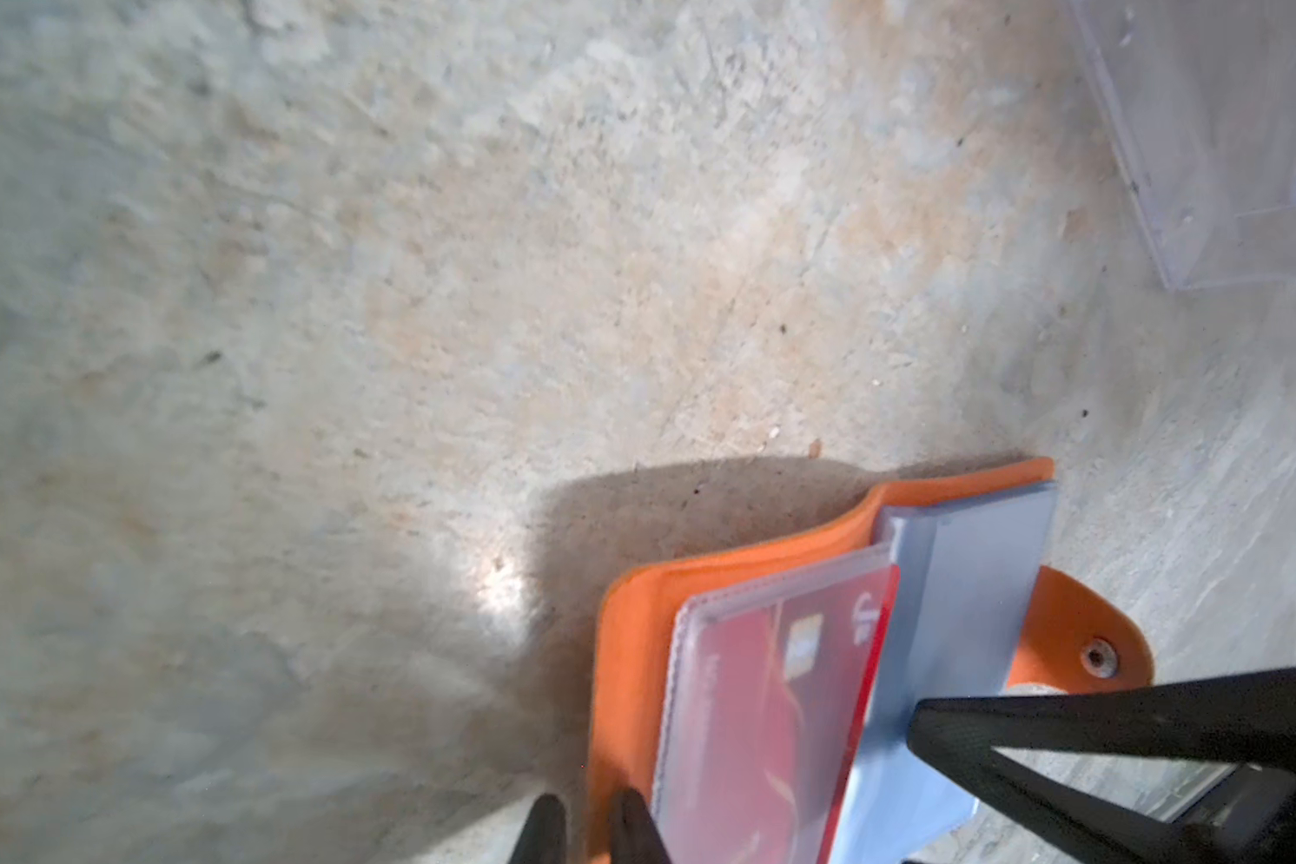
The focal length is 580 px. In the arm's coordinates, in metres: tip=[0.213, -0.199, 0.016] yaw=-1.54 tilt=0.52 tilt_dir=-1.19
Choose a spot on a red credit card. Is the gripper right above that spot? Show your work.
Red credit card: pixel (775, 659)
Spot straight below the gripper: (547, 775)
Error right in the picture ≈ 0.033 m
Error up in the picture ≈ 0.022 m
Picture right, in the arm's axes = (cos(yaw), sin(yaw)) = (cos(-1.54), sin(-1.54)) = (0.031, -1.000)
Picture up, in the arm's axes = (-sin(yaw), cos(yaw)) = (1.000, 0.031)
Move = error right × picture right + error up × picture up = 0.033 × (0.031, -1.000) + 0.022 × (1.000, 0.031) = (0.023, -0.032) m
New position = tip + move = (0.213, -0.199) + (0.023, -0.032) = (0.236, -0.231) m
Length of the move = √(0.023² + (-0.032)²) = 0.039 m
Lined up (within 0.02 m)? 0.039 ≥ 0.02, so no
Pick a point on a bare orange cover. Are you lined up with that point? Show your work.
Bare orange cover: pixel (1070, 616)
Spot straight below the gripper: (547, 775)
Error right in the picture ≈ 0.148 m
Error up in the picture ≈ -0.001 m
Picture right, in the arm's axes = (cos(yaw), sin(yaw)) = (cos(-1.54), sin(-1.54)) = (0.031, -1.000)
Picture up, in the arm's axes = (-sin(yaw), cos(yaw)) = (1.000, 0.031)
Move = error right × picture right + error up × picture up = 0.148 × (0.031, -1.000) + (-0.001) × (1.000, 0.031) = (0.004, -0.148) m
New position = tip + move = (0.213, -0.199) + (0.004, -0.148) = (0.217, -0.347) m
Length of the move = √(0.004² + (-0.148)²) = 0.148 m
Lined up (within 0.02 m)? 0.148 ≥ 0.02, so no
